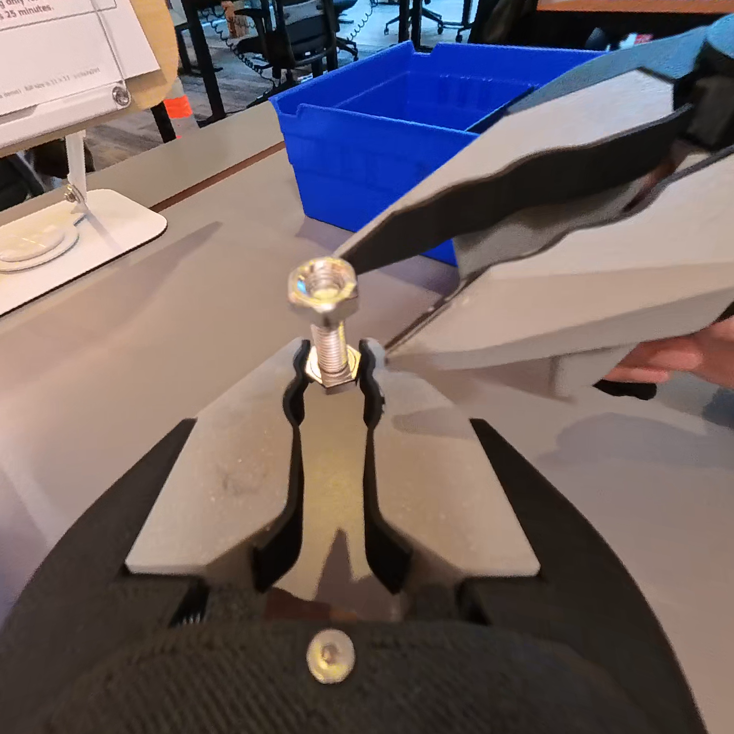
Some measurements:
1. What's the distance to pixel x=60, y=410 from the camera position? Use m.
0.243 meters
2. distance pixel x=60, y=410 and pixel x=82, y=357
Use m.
0.048 meters
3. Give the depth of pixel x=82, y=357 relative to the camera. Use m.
0.275 meters
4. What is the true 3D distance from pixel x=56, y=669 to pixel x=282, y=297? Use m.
0.286 meters
